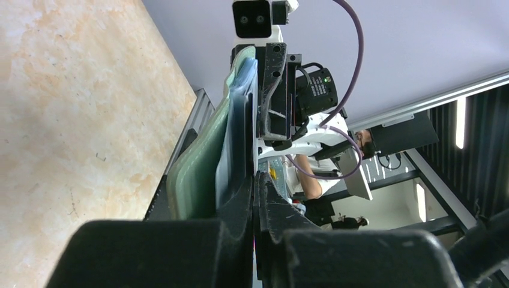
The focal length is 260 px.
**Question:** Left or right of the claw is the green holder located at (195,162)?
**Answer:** left

